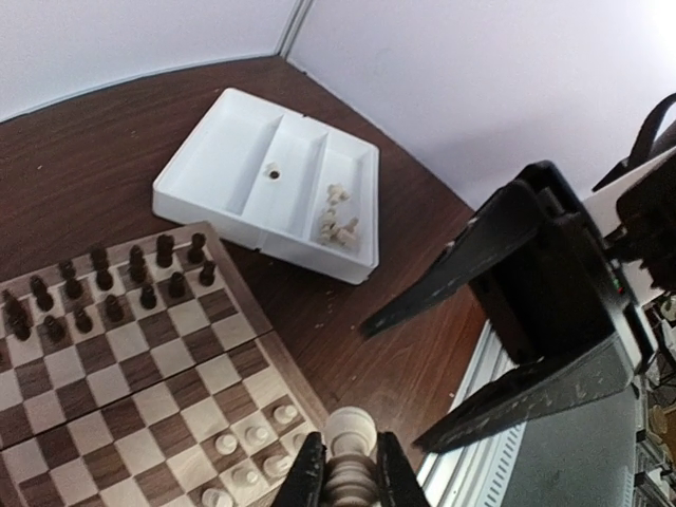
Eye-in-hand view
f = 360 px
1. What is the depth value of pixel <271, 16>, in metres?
0.673
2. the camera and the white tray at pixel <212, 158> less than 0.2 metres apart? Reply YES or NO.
NO
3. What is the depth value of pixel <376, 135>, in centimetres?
70.5
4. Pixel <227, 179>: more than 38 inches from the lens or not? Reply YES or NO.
NO
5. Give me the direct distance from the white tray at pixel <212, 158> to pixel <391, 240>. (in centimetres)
28.4
